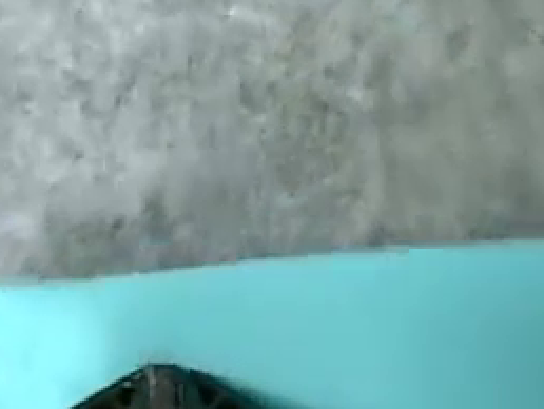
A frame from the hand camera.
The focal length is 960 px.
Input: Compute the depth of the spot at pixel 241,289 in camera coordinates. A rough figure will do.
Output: Approx. 131 mm.
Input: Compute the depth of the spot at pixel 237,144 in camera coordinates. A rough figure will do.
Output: Approx. 131 mm.
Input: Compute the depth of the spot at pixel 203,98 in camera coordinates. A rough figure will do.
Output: Approx. 129 mm.
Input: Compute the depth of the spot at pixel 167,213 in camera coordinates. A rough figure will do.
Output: Approx. 132 mm.
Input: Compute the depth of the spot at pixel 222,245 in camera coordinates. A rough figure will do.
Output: Approx. 134 mm.
